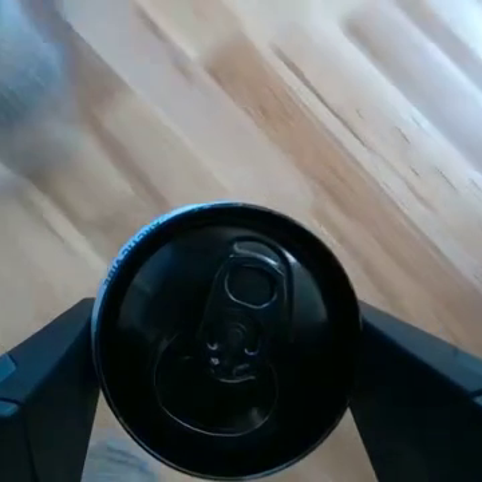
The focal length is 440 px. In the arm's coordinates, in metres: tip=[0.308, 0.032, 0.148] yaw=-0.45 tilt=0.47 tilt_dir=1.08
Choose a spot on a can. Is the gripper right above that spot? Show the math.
Can: at (225, 339)
Going straight down, the gripper lands at: (221, 315)
Gap right in the picture ≈ -0.002 m
Gap up in the picture ≈ -0.003 m
Picture right, in the arm's axes = (cos(yaw), sin(yaw)) = (cos(-0.45), sin(-0.45)) = (0.900, -0.435)
Picture up, in the arm's axes = (-sin(yaw), cos(yaw)) = (0.435, 0.900)
Move = gap right × picture right + gap up × picture up = -0.002 × (0.900, -0.435) + (-0.003) × (0.435, 0.900) = (-0.003, -0.002) m
Target = tip + move = (0.308, 0.032) + (-0.003, -0.002) = (0.305, 0.030) m
Length of the move = √((-0.003)² + (-0.002)²) = 0.004 m
Lined up (within 0.02 m)? 0.004 < 0.02, so yes
